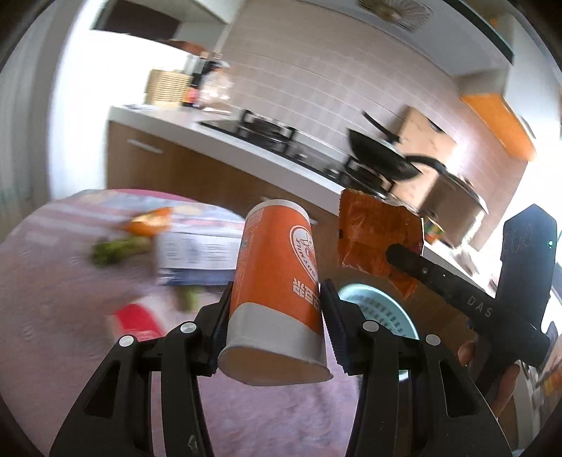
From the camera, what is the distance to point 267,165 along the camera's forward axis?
48.2 cm

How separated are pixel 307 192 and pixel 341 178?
0.17 m

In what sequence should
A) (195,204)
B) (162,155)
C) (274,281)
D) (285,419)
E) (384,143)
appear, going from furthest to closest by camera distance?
(384,143) → (162,155) → (195,204) → (285,419) → (274,281)

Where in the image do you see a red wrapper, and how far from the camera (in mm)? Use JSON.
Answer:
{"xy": [137, 316], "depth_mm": 161}

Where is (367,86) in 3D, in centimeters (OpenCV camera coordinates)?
(40.2, -68.7, 78.6)

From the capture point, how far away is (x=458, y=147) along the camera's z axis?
797 mm

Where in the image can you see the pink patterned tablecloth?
(70, 299)

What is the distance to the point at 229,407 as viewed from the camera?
16.3 cm

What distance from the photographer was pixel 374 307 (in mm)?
542

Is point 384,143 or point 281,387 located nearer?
point 281,387

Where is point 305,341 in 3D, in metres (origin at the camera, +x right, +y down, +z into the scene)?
(0.009, 0.042, 0.076)

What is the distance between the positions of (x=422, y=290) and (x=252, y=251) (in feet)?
2.24

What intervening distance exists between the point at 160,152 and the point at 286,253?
592mm

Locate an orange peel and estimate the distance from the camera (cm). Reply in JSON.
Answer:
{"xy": [151, 221], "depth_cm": 27.8}

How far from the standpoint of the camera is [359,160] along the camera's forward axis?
2.244 ft

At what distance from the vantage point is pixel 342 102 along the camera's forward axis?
2.800ft

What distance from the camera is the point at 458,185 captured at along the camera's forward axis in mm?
565

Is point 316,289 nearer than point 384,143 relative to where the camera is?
Yes

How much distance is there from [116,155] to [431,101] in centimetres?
137.9

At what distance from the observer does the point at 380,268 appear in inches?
6.65
